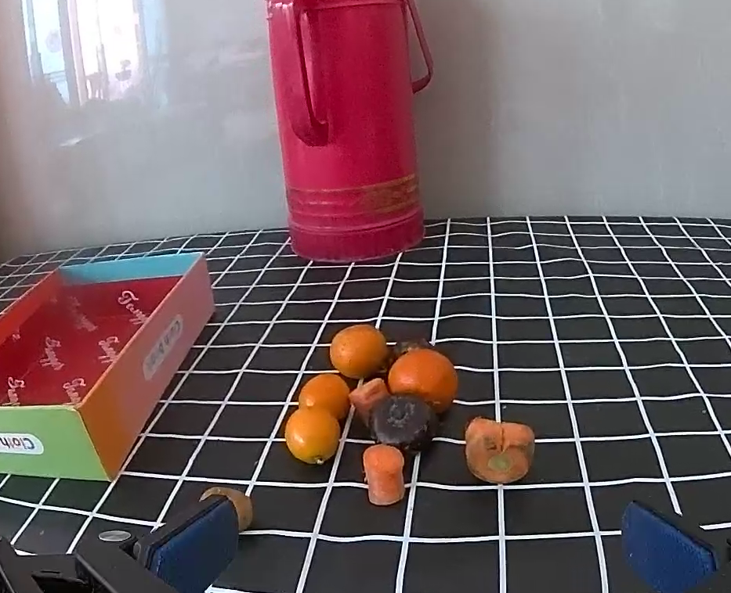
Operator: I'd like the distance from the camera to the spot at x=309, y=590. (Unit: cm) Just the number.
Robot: 24
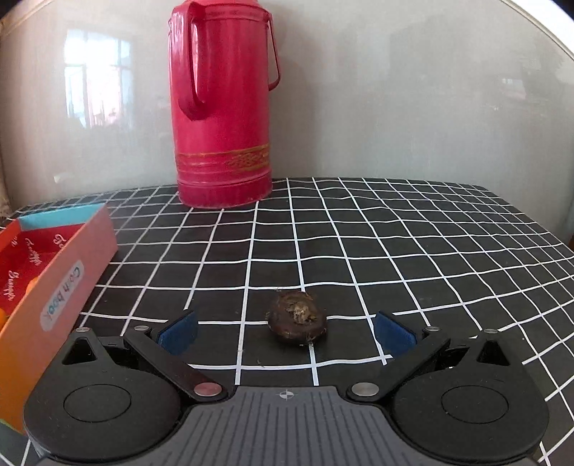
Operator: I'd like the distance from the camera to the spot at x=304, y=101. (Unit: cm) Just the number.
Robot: 42
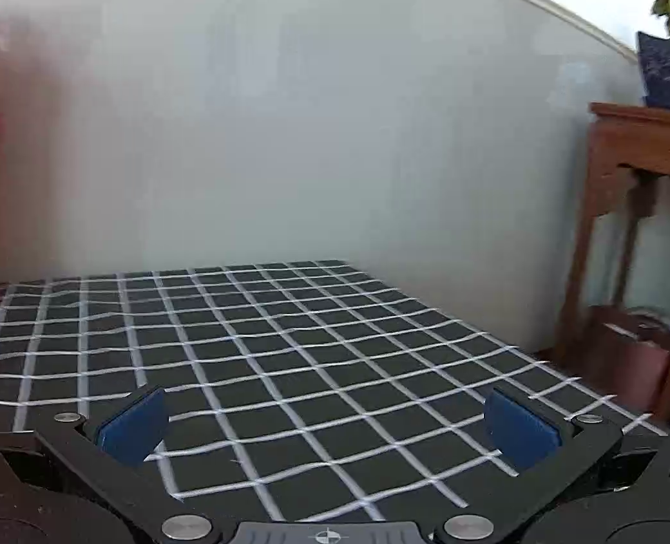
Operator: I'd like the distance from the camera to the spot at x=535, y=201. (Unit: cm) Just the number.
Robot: 94
